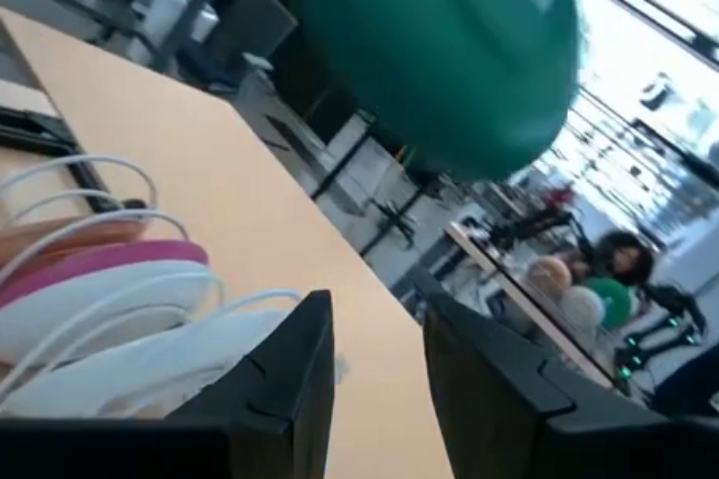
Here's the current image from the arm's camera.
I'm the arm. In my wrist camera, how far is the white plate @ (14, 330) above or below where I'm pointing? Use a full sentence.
In the gripper's frame, the white plate @ (14, 330)'s up/down displacement from the approach line is 14.8 centimeters down.
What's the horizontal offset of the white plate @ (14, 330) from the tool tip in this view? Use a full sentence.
The left-right offset of the white plate @ (14, 330) with respect to the end effector is 24.9 centimeters left.
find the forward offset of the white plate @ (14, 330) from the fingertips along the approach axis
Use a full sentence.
Along the tool axis, the white plate @ (14, 330) sits beyond the tool tip by 23.0 centimeters.
